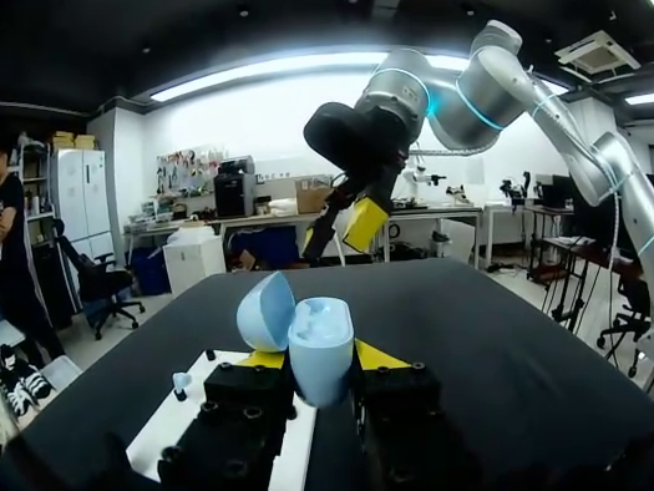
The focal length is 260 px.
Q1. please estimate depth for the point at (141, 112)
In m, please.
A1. About 2.939 m from the camera.

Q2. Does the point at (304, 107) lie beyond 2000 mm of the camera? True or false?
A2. true

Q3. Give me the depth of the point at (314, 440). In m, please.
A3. Roughly 0.179 m from the viewpoint.

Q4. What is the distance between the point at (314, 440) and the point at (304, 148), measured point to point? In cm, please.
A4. Roughly 307.8 cm in a straight line.

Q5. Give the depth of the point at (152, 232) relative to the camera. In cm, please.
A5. About 268.0 cm from the camera.

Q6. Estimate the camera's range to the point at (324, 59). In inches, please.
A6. That's 92.3 in.

